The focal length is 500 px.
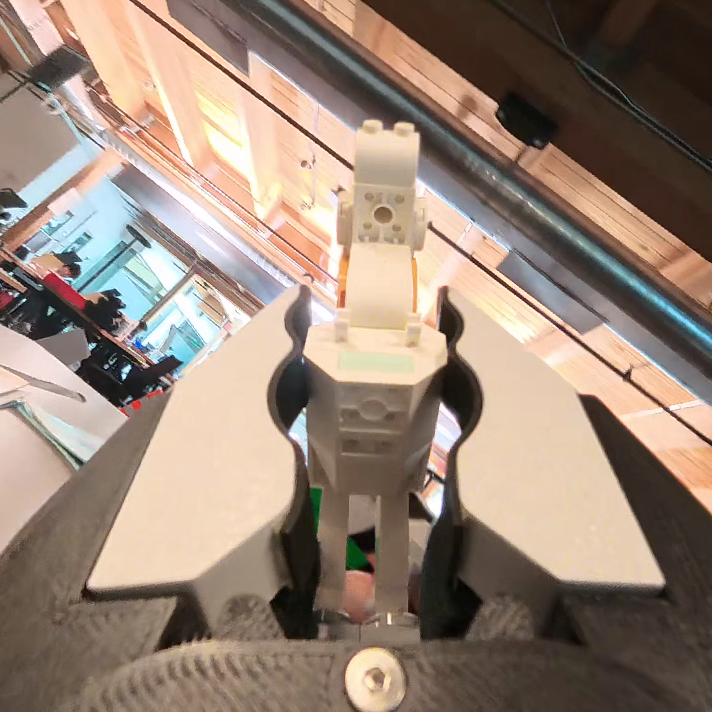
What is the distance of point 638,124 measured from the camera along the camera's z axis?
2.240 metres

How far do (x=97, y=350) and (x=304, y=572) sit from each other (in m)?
5.236

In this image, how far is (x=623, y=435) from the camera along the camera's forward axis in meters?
0.083

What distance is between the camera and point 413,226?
0.131 metres

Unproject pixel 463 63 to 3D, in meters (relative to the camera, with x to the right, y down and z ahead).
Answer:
(0.552, -1.465, 2.423)

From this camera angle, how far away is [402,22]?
97.41 inches

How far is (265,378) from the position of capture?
0.098 metres

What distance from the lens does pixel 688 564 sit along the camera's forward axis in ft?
0.210

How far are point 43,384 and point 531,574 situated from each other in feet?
1.952

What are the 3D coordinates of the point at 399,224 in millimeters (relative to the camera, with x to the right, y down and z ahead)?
(12, -35, 130)

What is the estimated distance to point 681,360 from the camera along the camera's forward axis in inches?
103.19

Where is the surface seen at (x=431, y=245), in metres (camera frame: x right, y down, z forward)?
(0.764, -1.073, 4.756)

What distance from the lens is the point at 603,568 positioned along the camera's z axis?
0.210ft

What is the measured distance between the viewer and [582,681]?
50 millimetres
